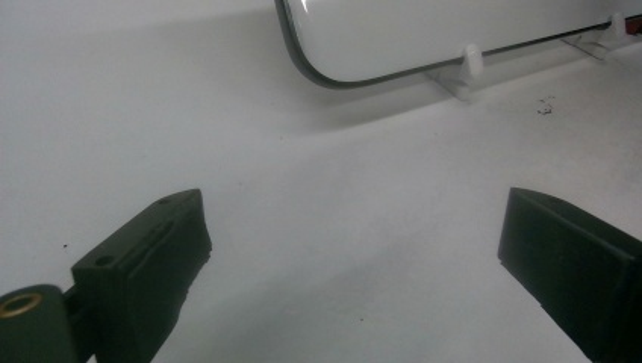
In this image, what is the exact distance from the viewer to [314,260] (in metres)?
0.15

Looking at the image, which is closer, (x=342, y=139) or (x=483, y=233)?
(x=483, y=233)

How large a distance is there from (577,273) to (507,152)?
0.504ft

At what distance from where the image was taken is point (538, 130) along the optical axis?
0.724ft

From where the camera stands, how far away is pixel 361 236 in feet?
0.52

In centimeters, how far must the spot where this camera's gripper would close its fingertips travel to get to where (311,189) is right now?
6.0

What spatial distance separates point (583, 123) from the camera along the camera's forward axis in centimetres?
23.1

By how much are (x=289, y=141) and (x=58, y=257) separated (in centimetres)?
12.0

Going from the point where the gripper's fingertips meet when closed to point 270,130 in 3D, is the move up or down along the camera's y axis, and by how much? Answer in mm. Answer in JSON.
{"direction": "up", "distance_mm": 38}

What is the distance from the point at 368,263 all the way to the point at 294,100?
117mm

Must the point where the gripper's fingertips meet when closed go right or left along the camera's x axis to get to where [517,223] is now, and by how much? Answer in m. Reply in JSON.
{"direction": "right", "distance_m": 0.043}

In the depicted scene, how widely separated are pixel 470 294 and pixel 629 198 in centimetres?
12.9

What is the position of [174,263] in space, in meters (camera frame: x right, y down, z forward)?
(-0.034, 0.019, 0.076)

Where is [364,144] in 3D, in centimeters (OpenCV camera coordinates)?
(2.5, -2.2, 19.6)

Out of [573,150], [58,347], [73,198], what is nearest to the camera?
[58,347]

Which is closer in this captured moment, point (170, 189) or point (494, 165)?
point (170, 189)

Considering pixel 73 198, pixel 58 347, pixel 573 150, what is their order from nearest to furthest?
1. pixel 58 347
2. pixel 73 198
3. pixel 573 150

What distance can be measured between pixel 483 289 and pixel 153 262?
13.8cm

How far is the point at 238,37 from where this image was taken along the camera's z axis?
0.25 m

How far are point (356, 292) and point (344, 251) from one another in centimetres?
1.9

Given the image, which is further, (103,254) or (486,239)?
(486,239)

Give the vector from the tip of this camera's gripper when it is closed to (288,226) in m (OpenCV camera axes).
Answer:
(-0.025, 0.014, 0.044)

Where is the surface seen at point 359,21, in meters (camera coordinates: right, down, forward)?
(0.021, -0.086, 0.177)

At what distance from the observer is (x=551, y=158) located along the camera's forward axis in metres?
0.20

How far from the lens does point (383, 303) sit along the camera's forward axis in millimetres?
140

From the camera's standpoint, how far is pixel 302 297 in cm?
13.8

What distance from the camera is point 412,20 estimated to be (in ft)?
0.63
